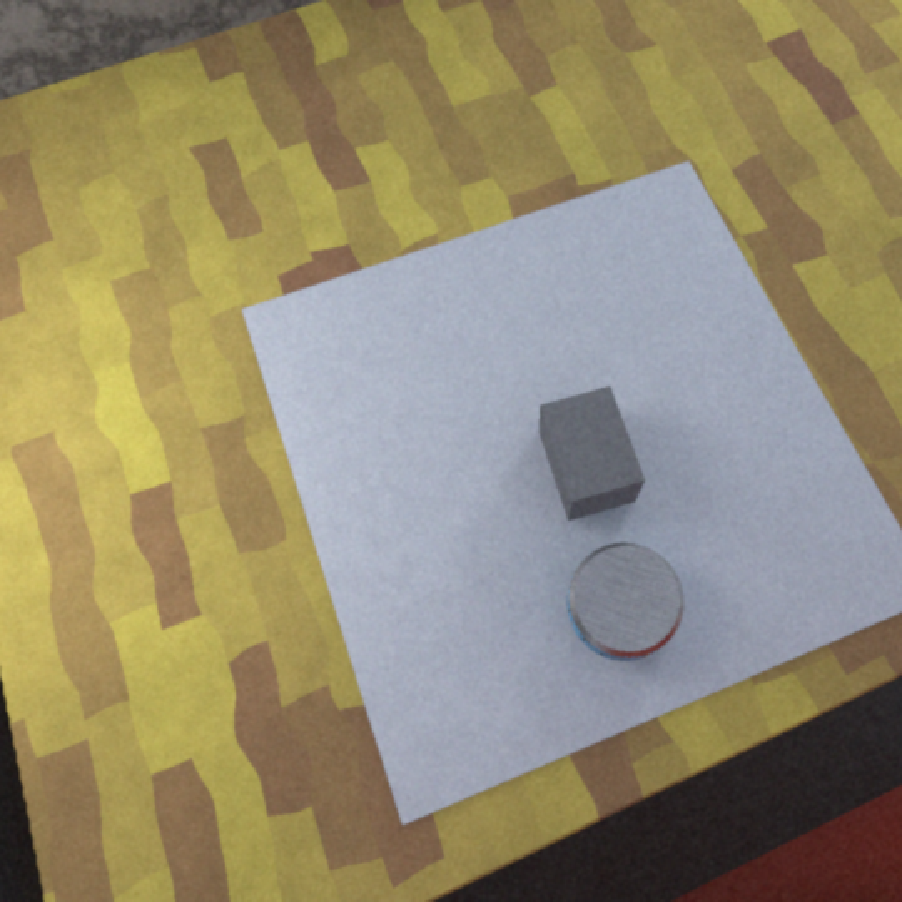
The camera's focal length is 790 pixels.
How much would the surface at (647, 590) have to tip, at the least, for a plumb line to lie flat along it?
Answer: 90°.
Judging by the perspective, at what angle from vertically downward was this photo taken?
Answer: 21°.
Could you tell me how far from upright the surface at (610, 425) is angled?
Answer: 90°.
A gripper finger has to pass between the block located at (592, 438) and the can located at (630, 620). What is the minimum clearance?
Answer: 3.3 centimeters.
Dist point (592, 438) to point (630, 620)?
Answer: 13.7 centimeters.
